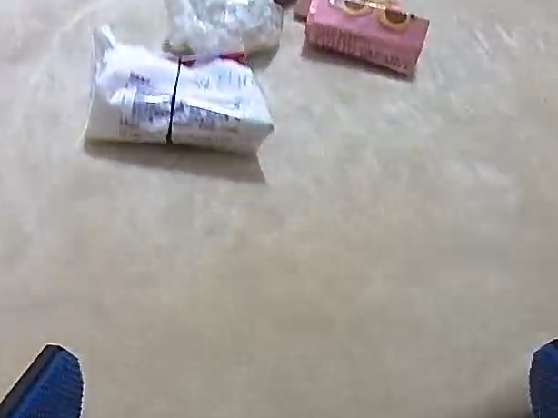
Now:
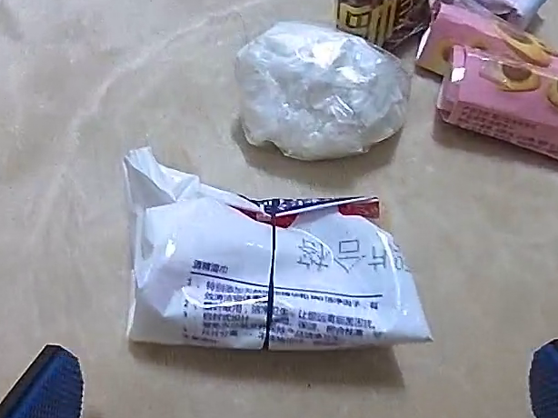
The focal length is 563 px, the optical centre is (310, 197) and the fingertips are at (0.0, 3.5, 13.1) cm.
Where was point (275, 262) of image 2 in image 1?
[178, 79]
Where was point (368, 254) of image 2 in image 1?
[235, 80]
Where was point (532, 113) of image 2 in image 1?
[366, 31]
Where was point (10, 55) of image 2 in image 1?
out of view
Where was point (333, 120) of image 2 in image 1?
[225, 27]
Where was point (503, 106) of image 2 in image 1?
[345, 26]
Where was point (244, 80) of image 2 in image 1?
[171, 7]
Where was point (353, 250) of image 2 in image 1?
[227, 77]
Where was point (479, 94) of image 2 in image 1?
[328, 18]
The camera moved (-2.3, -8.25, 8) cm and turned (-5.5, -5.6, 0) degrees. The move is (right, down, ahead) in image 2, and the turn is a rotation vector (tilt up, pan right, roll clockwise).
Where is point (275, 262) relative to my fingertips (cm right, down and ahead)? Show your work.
In image 1: (178, 79)
Lens distortion: small
Without the rotation = (178, 79) rotated by (5.5, 5.6, 0) degrees = (232, 24)
Shift in y = 24 - 262 = -238 px
Pixels from centre = 24 - 197 = -173 px
Depth = (focal length × move down - pixels from centre × move ahead) / shift = (563 × (-8.25) - (-173) × 8) / (-238) = (-4644.75 - (-1384)) / (-238) = -3260.75 / (-238) = 13.7 cm
Right of the camera = (x - centre x) × depth / focal length = (275 - 310) × 13.7 / 563 = -0.9 cm
Down from the camera = (y - centre y) × depth / focal length = (262 - 197) × 13.7 / 563 = 1.6 cm
Offset = (right, down, depth) - fingertips = (-0.9, 1.6, 13.7) - (0.0, 3.5, 13.1) = (-0.9, -1.9, 0.6) cm
If I closed now, would that point be between the fingertips? maybe
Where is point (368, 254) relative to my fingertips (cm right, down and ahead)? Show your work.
In image 1: (235, 80)
Lens distortion: small
Without the rotation = (235, 80) rotated by (5.5, 5.6, 0) degrees = (289, 23)
Shift in y = 23 - 254 = -231 px
Pixels from centre = 23 - 197 = -174 px
Depth = (focal length × move down - pixels from centre × move ahead) / shift = (563 × (-8.25) - (-174) × 8) / (-231) = (-4644.75 - (-1392)) / (-231) = -3252.75 / (-231) = 14.1 cm
Right of the camera = (x - centre x) × depth / focal length = (368 - 310) × 14.1 / 563 = 1.5 cm
Down from the camera = (y - centre y) × depth / focal length = (254 - 197) × 14.1 / 563 = 1.4 cm
Offset = (right, down, depth) - fingertips = (1.5, 1.4, 14.1) - (0.0, 3.5, 13.1) = (1.5, -2.1, 1.0) cm
If I closed now, would that point be between the fingertips? no
